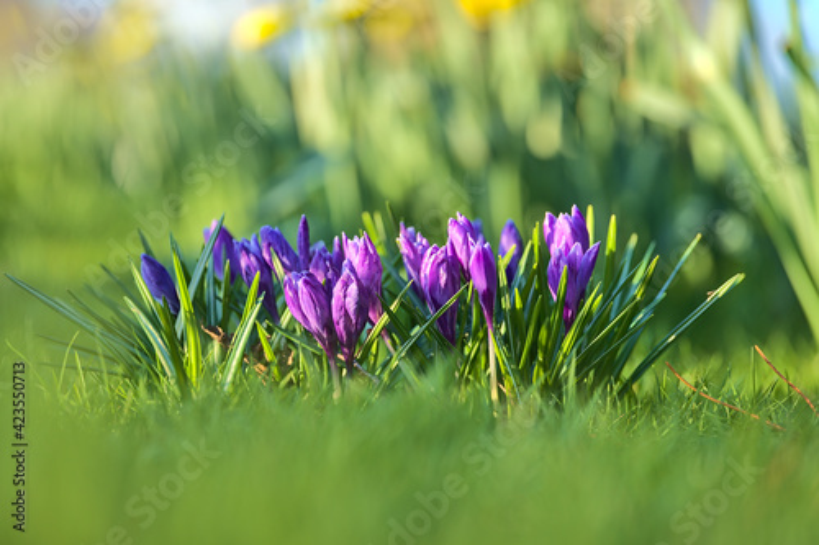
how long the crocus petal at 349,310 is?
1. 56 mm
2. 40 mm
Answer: 2. 40 mm
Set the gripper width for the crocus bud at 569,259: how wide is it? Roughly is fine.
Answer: 19 mm
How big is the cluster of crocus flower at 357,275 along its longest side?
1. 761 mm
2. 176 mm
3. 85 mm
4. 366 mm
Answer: 2. 176 mm
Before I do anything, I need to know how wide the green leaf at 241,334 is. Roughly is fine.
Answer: 6 mm
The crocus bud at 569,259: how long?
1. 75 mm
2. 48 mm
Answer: 2. 48 mm
